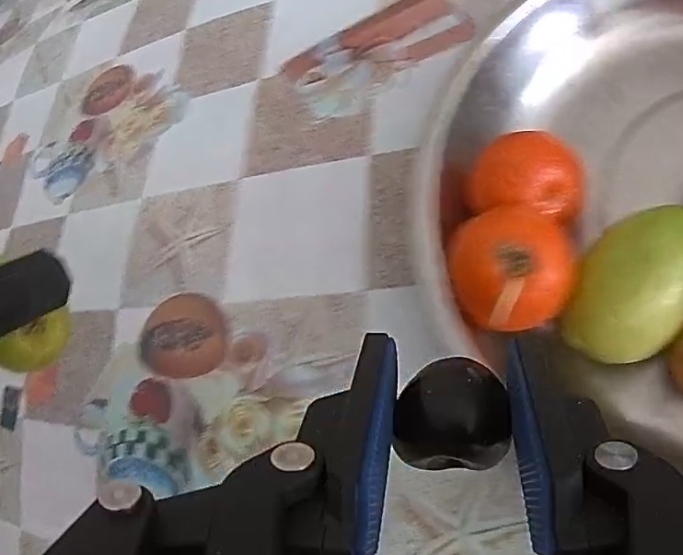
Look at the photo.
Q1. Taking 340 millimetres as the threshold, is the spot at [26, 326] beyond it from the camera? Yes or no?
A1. No.

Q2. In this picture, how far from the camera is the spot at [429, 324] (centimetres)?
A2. 20.1 centimetres.

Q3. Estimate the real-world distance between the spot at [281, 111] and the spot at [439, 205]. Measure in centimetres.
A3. 12.2 centimetres.

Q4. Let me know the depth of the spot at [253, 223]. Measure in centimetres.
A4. 25.1 centimetres.

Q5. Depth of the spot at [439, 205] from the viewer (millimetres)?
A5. 182 millimetres.

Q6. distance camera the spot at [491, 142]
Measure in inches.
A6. 7.2 inches.

